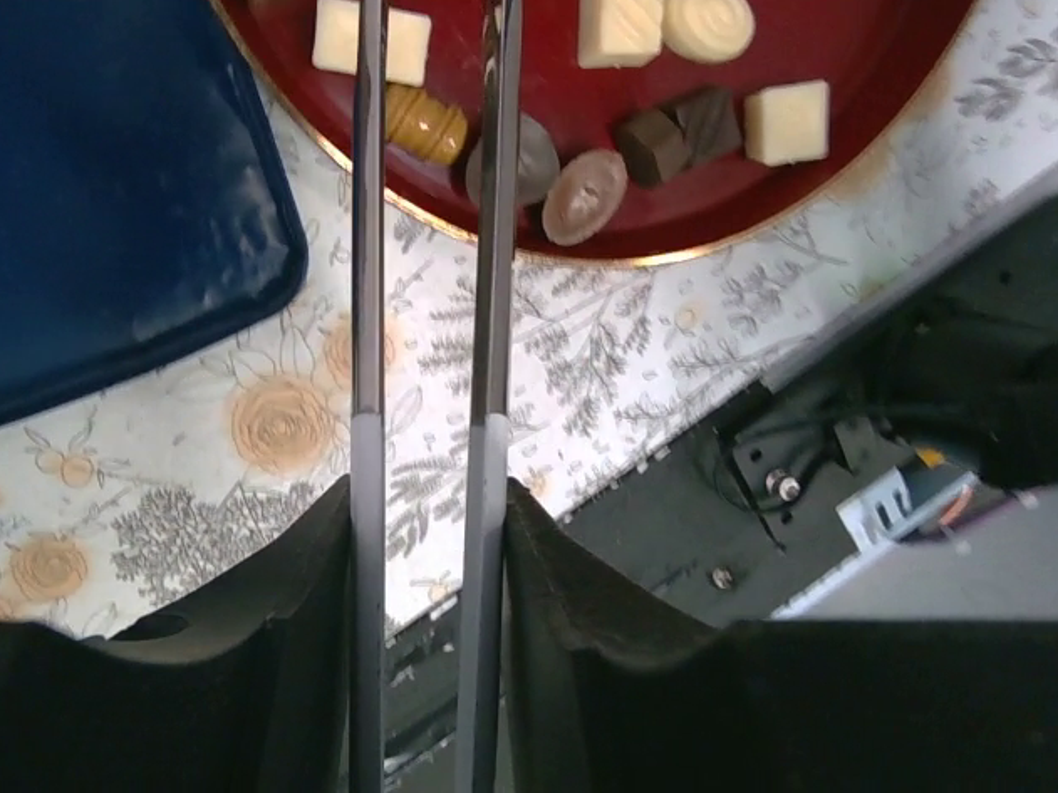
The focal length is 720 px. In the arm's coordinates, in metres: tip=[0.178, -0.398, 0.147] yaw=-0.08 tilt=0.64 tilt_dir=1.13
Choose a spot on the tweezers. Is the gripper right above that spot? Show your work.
Tweezers: at (488, 436)
Where the gripper would land: (344, 352)
Offset right in the image: about 0.002 m
Offset up in the image: about 0.020 m, after correcting for the viewing angle (in raw pixels, the point is below the landing spot)
Image right, in the arm's axes = (cos(yaw), sin(yaw)) = (cos(-0.08), sin(-0.08)) = (0.997, -0.080)
Image up, in the arm's axes = (-sin(yaw), cos(yaw)) = (0.080, 0.997)
Move = offset right * image right + offset up * image up = 0.002 * (0.997, -0.080) + 0.020 * (0.080, 0.997) = (0.004, 0.020) m
New position = tip + move = (0.178, -0.398) + (0.004, 0.020) = (0.182, -0.378) m
Distance to move = sqrt(0.004^2 + 0.020^2) = 0.02040 m
Lined up (within 0.02 m)? 0.02040 >= 0.02, so no
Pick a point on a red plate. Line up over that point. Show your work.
Red plate: at (854, 37)
Where the gripper would land: (344, 352)
Offset right in the image: about 0.203 m
Offset up in the image: about 0.121 m
Image right, in the arm's axes = (cos(yaw), sin(yaw)) = (cos(-0.08), sin(-0.08)) = (0.997, -0.080)
Image up, in the arm's axes = (-sin(yaw), cos(yaw)) = (0.080, 0.997)
Move = offset right * image right + offset up * image up = 0.203 * (0.997, -0.080) + 0.121 * (0.080, 0.997) = (0.212, 0.104) m
New position = tip + move = (0.178, -0.398) + (0.212, 0.104) = (0.390, -0.294) m
Distance to move = sqrt(0.212^2 + 0.104^2) = 0.236 m
Lined up to begin with (within 0.02 m)? 0.236 >= 0.02, so no
